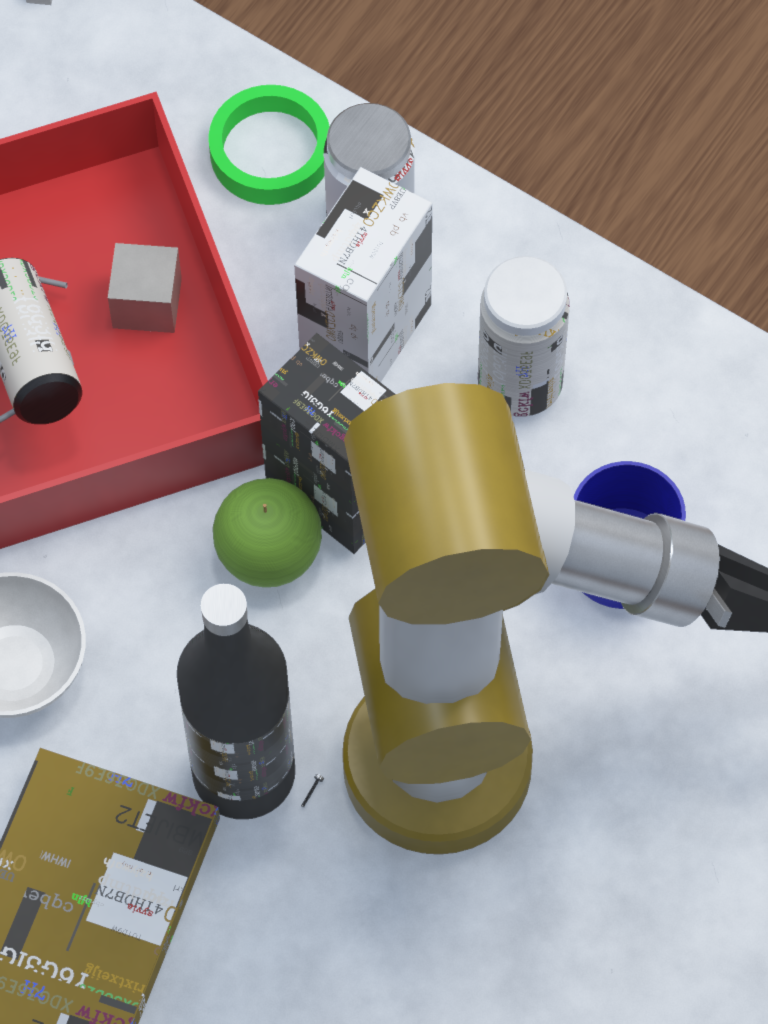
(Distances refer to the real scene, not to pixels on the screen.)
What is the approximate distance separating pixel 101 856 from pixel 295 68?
27.34 inches

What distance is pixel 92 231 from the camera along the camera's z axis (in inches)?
107.81

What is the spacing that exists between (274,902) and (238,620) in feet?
1.031

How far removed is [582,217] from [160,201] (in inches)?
35.94

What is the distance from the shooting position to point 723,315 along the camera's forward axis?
106.50 inches

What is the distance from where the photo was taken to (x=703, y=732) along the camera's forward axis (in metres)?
2.556

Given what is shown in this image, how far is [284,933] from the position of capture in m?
2.491

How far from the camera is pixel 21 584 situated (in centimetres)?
257.6

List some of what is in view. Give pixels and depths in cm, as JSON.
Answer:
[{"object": "box", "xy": [367, 273], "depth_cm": 254.3}, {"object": "can", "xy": [33, 349], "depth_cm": 257.4}]

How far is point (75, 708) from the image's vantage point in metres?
2.567

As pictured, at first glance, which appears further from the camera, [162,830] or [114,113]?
[114,113]

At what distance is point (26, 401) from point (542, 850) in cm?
50.3

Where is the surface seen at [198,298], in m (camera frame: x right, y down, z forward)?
(-0.145, -0.167, 2.712)

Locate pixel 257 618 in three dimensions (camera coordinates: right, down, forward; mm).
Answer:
(-95, 80, 2598)

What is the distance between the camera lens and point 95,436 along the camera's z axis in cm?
266.1

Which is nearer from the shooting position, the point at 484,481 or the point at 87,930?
the point at 484,481

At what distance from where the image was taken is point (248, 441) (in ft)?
8.560
